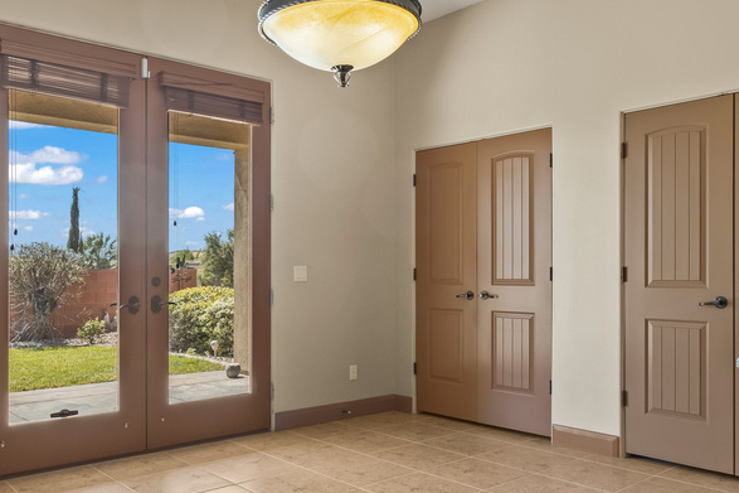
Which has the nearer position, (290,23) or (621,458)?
(290,23)

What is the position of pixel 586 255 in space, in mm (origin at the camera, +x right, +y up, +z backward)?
(1485, -68, -4583)

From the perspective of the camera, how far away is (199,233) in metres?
4.70

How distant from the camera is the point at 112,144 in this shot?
14.1 feet

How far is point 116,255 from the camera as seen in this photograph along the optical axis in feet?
14.1

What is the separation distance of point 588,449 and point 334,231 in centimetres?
255

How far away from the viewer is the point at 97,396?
13.7ft

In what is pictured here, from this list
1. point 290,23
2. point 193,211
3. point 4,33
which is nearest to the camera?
point 290,23

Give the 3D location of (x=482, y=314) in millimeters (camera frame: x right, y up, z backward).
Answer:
(894, -545, -5238)

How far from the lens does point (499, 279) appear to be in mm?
5136

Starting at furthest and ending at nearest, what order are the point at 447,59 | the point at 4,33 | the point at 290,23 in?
the point at 447,59 > the point at 4,33 > the point at 290,23

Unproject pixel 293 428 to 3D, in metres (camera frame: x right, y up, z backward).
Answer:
(-0.60, -1.43, -5.15)

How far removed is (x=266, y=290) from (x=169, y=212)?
0.94 meters

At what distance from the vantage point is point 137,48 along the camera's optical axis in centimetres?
446

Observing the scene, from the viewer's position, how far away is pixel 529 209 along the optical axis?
4.96 metres

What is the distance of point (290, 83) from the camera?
5.30m

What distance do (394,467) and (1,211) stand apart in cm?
280

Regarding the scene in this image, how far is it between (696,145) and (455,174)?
1887 millimetres

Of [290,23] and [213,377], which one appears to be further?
[213,377]

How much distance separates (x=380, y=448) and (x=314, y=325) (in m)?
1.20

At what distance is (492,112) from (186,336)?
2.84 m

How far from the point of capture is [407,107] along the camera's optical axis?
5894mm

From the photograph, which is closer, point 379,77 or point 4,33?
point 4,33
